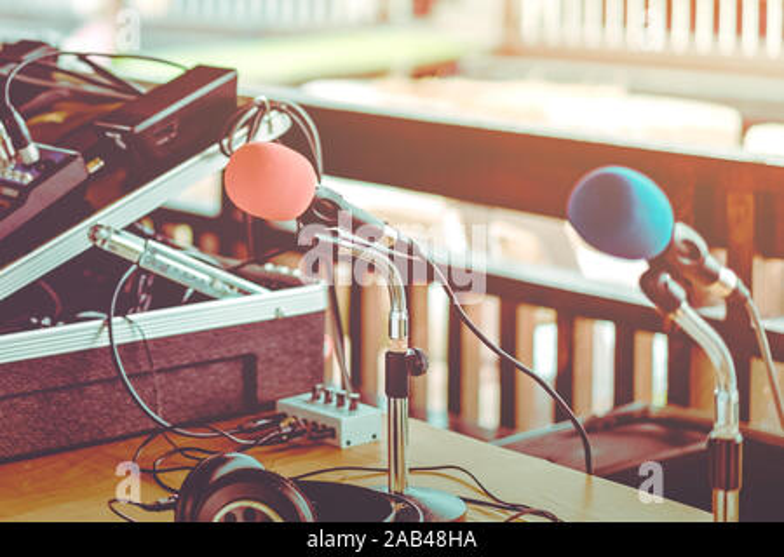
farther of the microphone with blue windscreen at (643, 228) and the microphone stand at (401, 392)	The microphone stand
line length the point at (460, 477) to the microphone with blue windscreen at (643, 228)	0.49 m
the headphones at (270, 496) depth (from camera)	1.70 m
